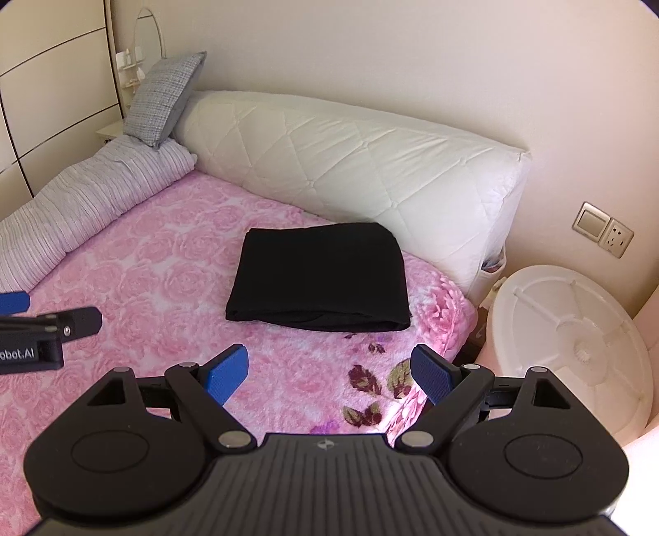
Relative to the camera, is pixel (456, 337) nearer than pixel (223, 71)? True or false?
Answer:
True
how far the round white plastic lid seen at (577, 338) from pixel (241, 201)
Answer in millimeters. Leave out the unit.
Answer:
935
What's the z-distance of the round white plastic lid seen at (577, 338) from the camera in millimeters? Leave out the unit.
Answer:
493
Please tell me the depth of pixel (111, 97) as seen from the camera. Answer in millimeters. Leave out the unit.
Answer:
1360
